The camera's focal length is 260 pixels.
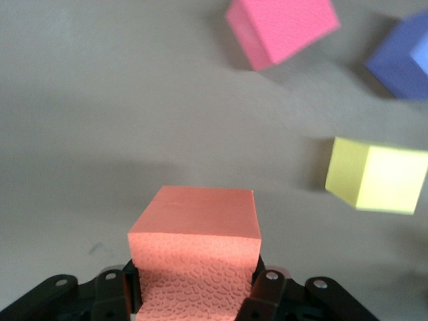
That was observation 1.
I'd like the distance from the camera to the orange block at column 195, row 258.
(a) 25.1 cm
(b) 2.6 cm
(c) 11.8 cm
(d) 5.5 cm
c
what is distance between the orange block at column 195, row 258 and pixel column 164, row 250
1.5 cm
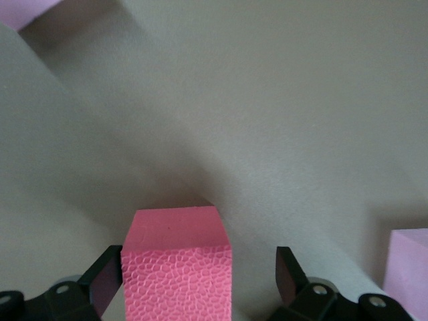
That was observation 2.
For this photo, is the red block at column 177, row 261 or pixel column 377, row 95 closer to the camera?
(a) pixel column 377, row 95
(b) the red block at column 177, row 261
b
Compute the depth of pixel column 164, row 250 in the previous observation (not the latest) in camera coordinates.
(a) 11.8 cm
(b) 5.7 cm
a
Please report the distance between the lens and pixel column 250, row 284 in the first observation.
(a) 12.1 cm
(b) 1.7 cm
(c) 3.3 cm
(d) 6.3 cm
a
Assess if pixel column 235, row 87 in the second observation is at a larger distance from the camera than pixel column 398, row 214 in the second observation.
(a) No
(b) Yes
a
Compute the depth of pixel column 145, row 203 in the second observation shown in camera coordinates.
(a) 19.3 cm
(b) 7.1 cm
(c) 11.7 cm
a
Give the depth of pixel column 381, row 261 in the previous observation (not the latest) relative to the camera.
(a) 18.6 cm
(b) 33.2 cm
b
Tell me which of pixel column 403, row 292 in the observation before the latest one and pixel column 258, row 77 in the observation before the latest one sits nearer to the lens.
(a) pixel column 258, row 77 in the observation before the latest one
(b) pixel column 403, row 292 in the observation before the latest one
a
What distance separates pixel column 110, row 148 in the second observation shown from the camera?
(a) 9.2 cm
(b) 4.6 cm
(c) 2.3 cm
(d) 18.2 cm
d
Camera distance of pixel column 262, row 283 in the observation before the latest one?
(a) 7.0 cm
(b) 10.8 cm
b
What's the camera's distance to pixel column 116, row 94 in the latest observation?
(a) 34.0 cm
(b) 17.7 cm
b
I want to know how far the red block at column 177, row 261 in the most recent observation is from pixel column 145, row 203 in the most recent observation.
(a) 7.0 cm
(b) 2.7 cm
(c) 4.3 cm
a
